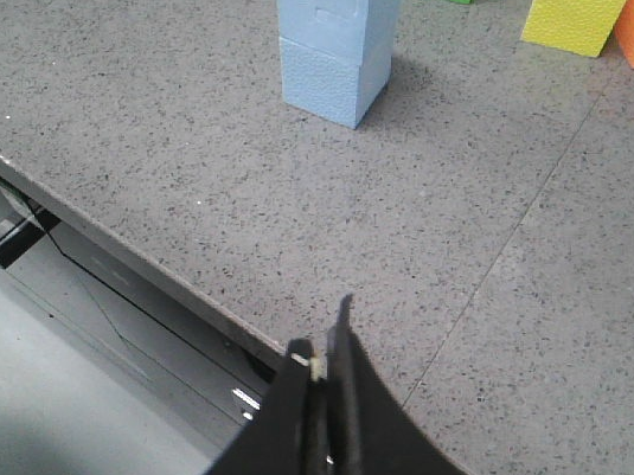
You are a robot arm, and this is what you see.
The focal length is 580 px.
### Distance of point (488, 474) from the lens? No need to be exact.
29 centimeters

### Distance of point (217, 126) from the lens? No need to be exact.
42 centimeters

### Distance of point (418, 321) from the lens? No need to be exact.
34 centimeters

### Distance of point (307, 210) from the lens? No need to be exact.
38 centimeters

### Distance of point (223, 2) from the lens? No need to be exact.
49 centimeters

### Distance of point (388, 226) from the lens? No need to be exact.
37 centimeters

